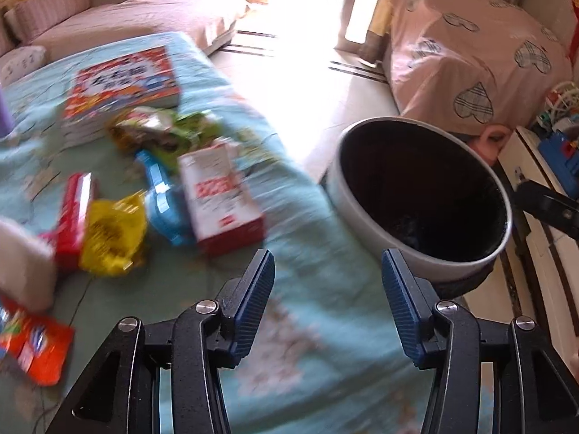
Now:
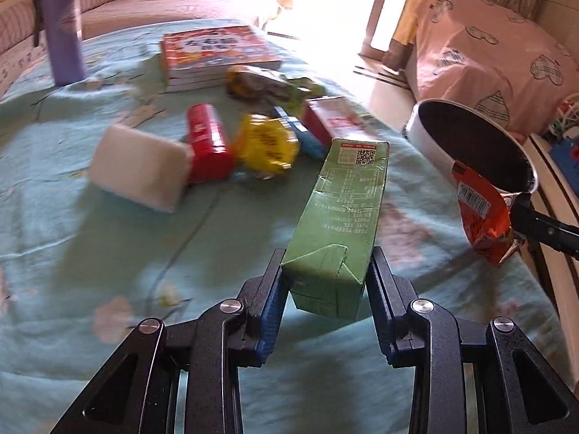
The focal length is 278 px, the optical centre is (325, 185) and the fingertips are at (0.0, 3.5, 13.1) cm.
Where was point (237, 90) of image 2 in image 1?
[121, 144]
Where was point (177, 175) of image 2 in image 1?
[41, 274]
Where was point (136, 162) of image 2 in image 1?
[11, 262]
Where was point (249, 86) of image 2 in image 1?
[130, 139]
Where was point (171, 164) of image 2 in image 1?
[33, 265]
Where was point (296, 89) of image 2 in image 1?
[182, 134]
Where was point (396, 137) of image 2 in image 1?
[302, 189]
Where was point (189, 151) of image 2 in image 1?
[49, 248]
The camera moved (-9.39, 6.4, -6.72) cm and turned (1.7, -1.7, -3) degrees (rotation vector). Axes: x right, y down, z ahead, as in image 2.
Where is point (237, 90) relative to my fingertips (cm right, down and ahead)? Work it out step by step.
Same point in image 1: (121, 144)
Lens distortion: too large to triangulate
Depth ≈ 29.1 cm
Right of the camera ≈ -9.9 cm
Down from the camera ≈ -10.8 cm
Offset = (right, down, depth) - fingertips = (-9.9, -10.8, 29.1) - (0.0, 3.5, 13.1) = (-9.9, -14.3, 16.0) cm
Would the fingertips close on that exact spot? no
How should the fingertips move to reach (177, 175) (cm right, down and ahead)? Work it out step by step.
Same point in image 1: (41, 274)
Lens distortion: too large to triangulate
Depth ≈ 17.5 cm
Right of the camera ≈ -10.3 cm
Down from the camera ≈ -0.7 cm
Offset = (right, down, depth) - fingertips = (-10.3, -0.7, 17.5) - (0.0, 3.5, 13.1) = (-10.3, -4.2, 4.4) cm
Would the fingertips close on that exact spot? no
